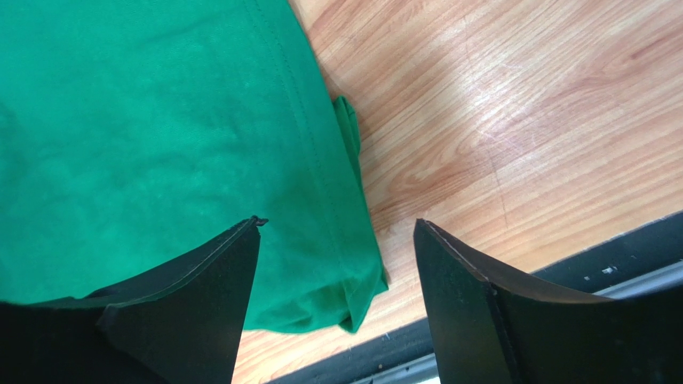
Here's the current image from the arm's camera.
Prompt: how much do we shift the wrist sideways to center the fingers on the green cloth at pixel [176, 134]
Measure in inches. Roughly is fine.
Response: 4in to the left

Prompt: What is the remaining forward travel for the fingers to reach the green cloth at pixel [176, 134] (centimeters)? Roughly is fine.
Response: 7cm

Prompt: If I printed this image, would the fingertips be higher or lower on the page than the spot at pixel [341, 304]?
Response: higher

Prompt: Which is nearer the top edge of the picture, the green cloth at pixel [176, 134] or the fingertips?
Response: the green cloth at pixel [176, 134]

